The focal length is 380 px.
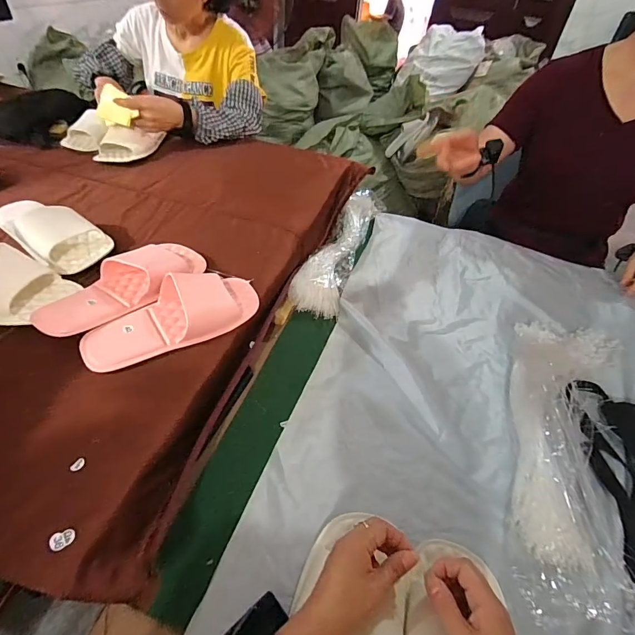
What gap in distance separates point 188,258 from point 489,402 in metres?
0.538

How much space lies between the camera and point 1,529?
34.2 centimetres

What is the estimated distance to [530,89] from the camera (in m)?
0.988

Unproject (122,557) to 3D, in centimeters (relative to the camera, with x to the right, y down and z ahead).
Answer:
(-18.0, 22.2, 35.3)

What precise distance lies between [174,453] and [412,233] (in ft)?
2.431

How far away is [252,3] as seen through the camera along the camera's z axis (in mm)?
1846

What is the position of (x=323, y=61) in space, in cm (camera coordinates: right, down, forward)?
(3.9, -155.6, 232.7)

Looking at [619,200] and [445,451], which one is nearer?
[445,451]

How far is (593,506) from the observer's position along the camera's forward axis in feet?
1.624

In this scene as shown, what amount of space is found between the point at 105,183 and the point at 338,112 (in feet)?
6.801

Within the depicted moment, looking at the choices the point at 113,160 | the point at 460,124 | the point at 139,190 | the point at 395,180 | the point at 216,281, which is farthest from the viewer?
the point at 395,180

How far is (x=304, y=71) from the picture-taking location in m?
2.302

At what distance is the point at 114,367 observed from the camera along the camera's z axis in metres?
0.469

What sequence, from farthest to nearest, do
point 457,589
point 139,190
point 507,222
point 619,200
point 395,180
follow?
point 395,180, point 507,222, point 619,200, point 139,190, point 457,589

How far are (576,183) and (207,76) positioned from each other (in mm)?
1060

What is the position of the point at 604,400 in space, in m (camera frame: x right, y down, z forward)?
(0.477, 0.138, 0.636)

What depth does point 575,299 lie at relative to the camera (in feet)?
2.803

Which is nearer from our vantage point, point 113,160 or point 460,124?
point 113,160

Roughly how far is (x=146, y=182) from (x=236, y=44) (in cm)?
55.0

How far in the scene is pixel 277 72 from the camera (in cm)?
226.9

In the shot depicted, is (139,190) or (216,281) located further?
(139,190)

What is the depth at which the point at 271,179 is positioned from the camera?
85.5cm

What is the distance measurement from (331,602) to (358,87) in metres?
2.784
